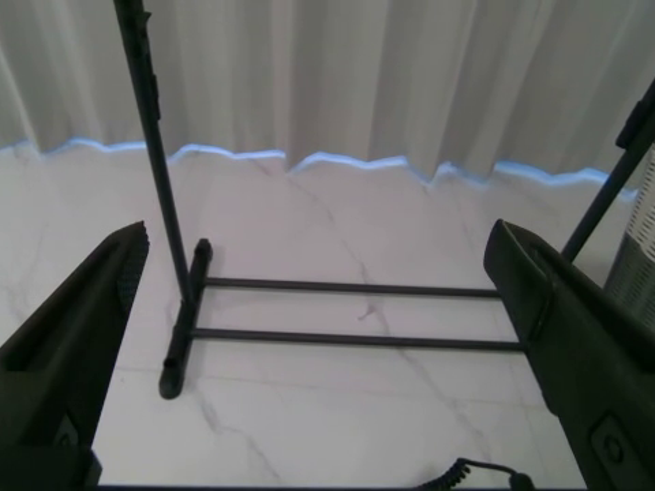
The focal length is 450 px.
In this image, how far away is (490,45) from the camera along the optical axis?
117.6cm

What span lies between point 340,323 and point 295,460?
0.301 metres

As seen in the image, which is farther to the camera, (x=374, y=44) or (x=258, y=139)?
(x=258, y=139)

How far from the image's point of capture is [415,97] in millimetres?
1298

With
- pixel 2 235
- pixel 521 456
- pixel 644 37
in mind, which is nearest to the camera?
pixel 521 456

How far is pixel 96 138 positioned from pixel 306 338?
1.021 m

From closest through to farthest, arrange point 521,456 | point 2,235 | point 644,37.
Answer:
point 521,456 < point 2,235 < point 644,37

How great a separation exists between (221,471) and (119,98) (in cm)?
109.4

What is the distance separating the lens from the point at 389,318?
966mm

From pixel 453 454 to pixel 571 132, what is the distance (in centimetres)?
101.1

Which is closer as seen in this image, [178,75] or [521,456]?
[521,456]

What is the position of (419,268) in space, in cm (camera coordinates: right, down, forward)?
(21.8, 5.4, 109.4)

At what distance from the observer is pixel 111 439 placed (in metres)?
0.703

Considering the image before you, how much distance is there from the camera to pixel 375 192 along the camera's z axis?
1323 millimetres

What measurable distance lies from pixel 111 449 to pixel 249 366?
0.274 metres

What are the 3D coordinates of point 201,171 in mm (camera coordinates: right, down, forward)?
(-389, -230, 1332)

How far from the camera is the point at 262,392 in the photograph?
803mm

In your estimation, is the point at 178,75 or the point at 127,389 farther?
the point at 178,75

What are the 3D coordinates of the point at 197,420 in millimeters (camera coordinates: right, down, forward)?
(-227, 306, 748)

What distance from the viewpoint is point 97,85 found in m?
1.240

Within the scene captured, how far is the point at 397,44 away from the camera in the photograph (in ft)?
3.906

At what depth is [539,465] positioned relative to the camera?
30.05 inches

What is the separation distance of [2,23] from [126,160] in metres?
0.476
